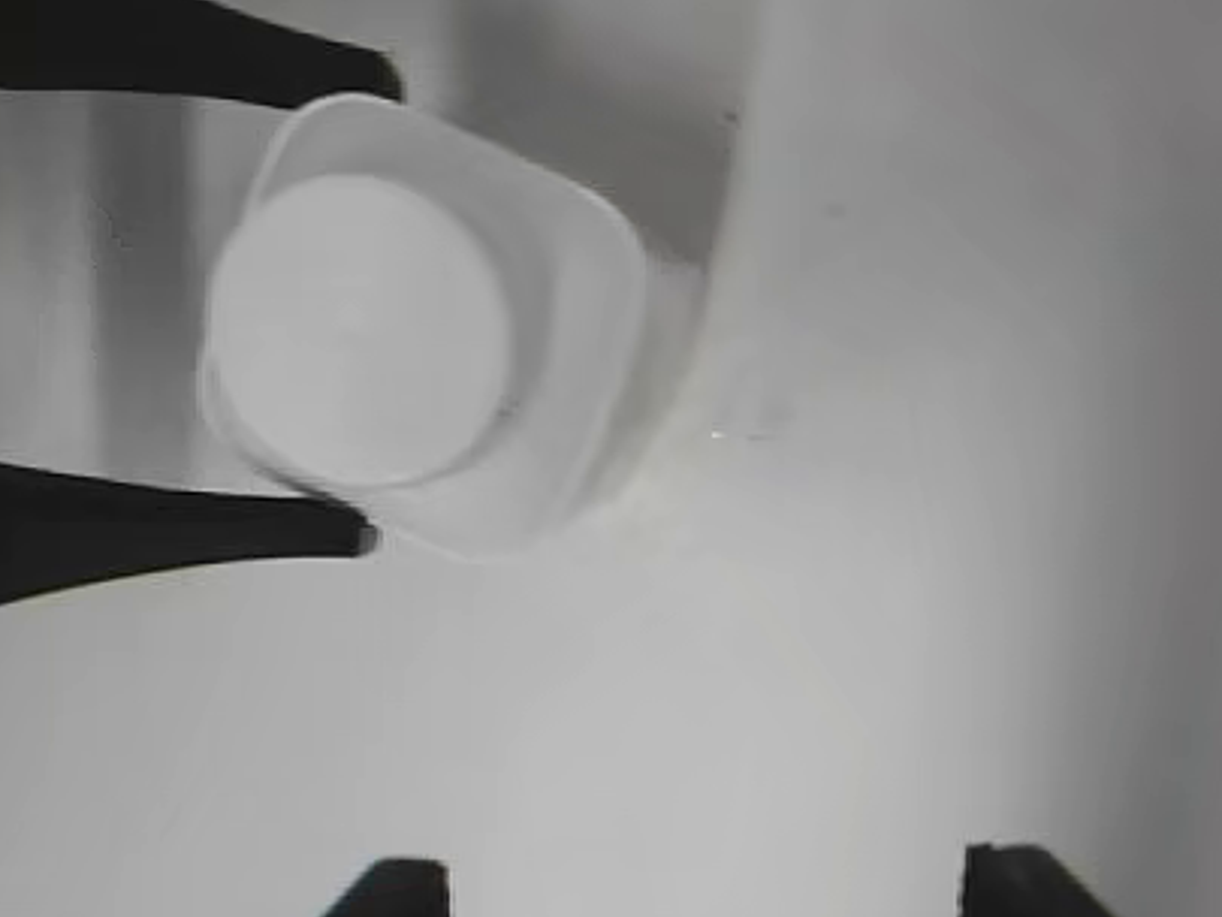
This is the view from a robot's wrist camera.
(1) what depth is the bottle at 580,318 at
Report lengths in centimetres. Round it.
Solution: It's roughly 20 centimetres from the lens.
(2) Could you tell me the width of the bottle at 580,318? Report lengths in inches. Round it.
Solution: Roughly 2 inches.
